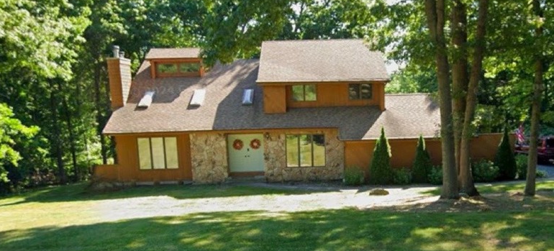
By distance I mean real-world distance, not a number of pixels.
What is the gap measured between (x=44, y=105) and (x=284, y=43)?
50.4 feet

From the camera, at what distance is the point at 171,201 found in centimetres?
1430

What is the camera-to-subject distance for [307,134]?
60.4 feet

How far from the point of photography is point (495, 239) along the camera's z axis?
5.34 m

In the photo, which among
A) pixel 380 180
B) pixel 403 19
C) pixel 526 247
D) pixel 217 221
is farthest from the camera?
pixel 380 180

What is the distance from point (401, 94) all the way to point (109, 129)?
1460 cm

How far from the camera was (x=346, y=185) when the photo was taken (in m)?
16.9

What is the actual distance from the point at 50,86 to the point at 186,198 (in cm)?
1417

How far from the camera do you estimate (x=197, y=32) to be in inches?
1155

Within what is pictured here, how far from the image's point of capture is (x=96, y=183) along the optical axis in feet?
60.8

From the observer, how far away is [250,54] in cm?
1061

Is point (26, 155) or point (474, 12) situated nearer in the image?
point (474, 12)

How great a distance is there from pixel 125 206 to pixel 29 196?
8.40 meters

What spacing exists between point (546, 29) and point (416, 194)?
20.3 ft

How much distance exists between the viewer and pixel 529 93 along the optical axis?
38.6 ft

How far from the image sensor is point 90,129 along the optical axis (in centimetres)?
2832

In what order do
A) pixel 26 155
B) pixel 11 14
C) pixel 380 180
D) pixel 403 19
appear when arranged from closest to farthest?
1. pixel 403 19
2. pixel 11 14
3. pixel 380 180
4. pixel 26 155

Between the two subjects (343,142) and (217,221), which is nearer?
(217,221)

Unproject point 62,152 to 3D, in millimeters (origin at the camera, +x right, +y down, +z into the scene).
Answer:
(-14166, 1812, 26664)

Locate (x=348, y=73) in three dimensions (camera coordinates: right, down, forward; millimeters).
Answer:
(3443, -2489, 19073)

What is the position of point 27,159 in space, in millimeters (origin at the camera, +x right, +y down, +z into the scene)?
(-13899, 1888, 22500)

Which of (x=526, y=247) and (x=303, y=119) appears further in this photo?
(x=303, y=119)

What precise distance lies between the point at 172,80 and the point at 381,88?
10885 mm
